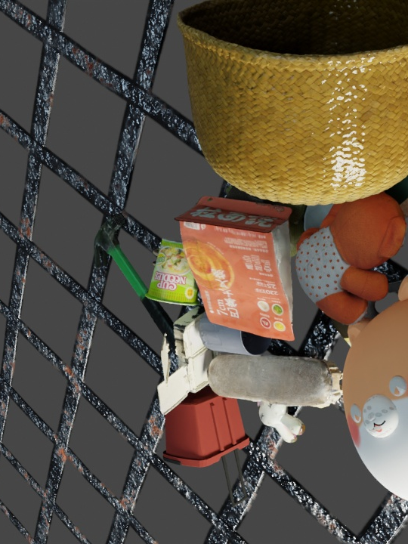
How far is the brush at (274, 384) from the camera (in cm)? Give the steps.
Edges: (207, 376), (341, 384)
Physical size parallel to the image plane: about 22.9 cm
Size in pixels = sqrt((341 - 207)^2 + (384 - 376)^2) = 134 px
Focal length: about 690 px
Distance from the camera = focal length * physical size / size in pixels = 690 * 22.9 / 134 = 117.9 cm
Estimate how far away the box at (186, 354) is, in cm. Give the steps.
Edges: (198, 307), (163, 414)
Physical size parallel to the image plane: about 20.1 cm
Size in pixels = sqrt((198 - 163)^2 + (414 - 307)^2) = 113 px
Distance from the camera = focal length * physical size / size in pixels = 690 * 20.1 / 113 = 122.7 cm
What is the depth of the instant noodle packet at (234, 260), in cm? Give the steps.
Edges: (240, 200), (241, 331)
Physical size parallel to the image plane: about 20.2 cm
Size in pixels = sqrt((241 - 240)^2 + (331 - 200)^2) = 131 px
Distance from the camera = focal length * physical size / size in pixels = 690 * 20.2 / 131 = 106.4 cm
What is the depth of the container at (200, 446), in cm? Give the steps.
Edges: (231, 398), (231, 500)
Physical size parallel to the image plane: about 19.1 cm
Size in pixels = 500 - 398 = 102 px
Distance from the camera = focal length * physical size / size in pixels = 690 * 19.1 / 102 = 129.2 cm
